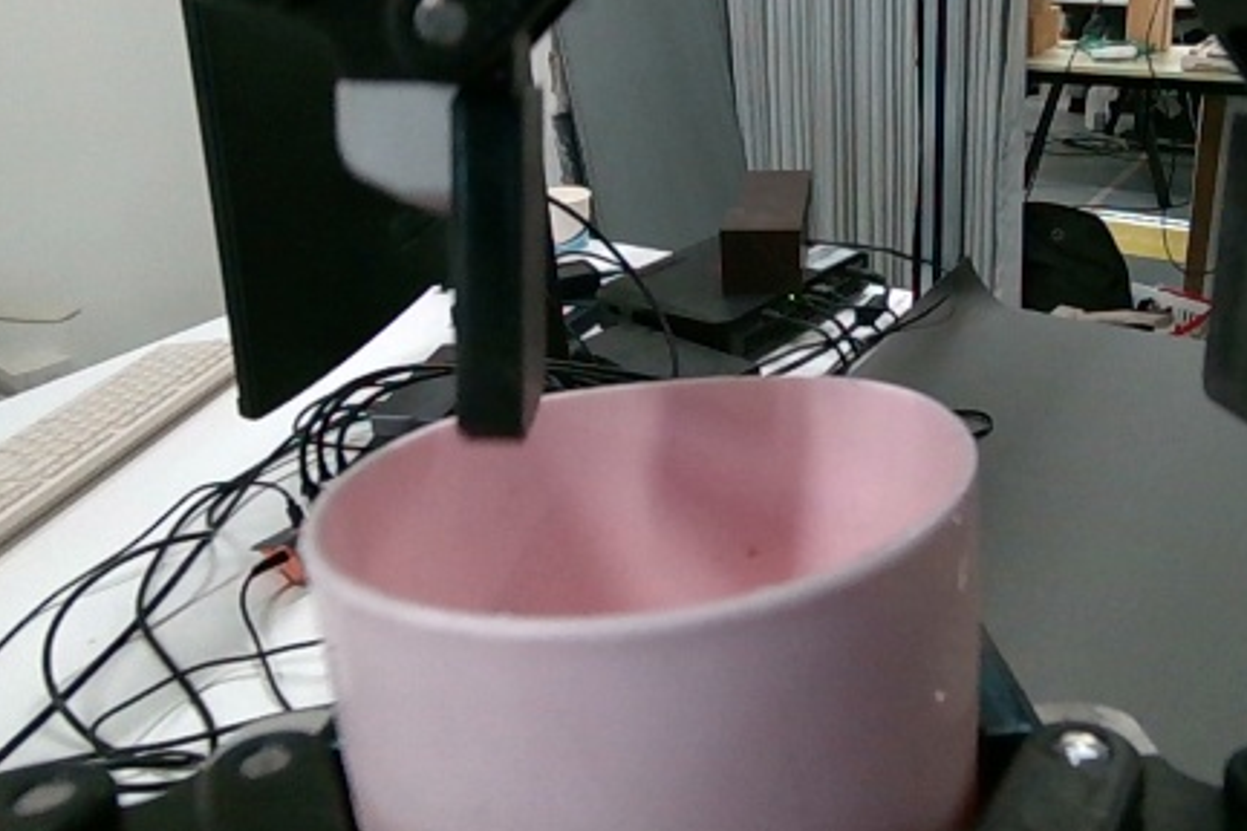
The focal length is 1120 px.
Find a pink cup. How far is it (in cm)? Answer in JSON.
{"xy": [656, 642], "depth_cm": 8.3}
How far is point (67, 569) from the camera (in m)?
0.80
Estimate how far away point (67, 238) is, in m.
2.14
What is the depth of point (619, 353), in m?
1.02
